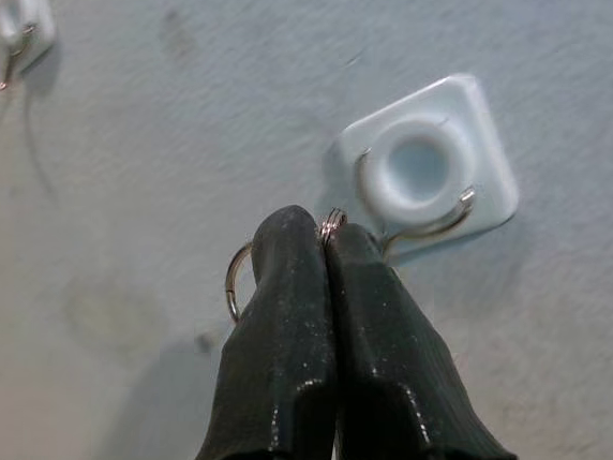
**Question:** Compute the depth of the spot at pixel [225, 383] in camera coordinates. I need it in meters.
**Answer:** 0.060

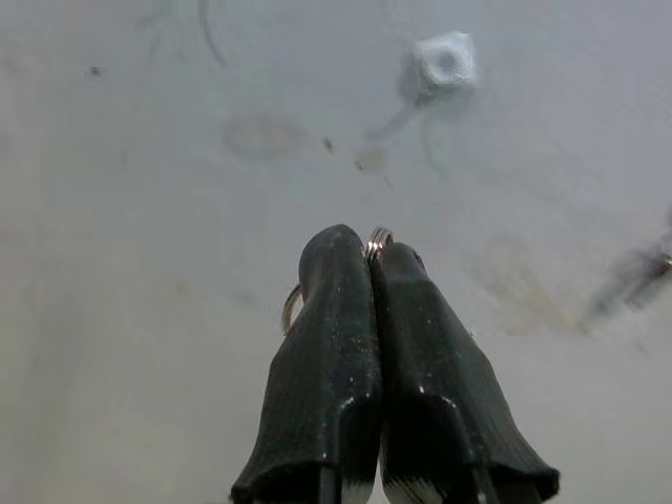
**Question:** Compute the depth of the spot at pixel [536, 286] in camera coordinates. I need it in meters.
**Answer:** 0.359

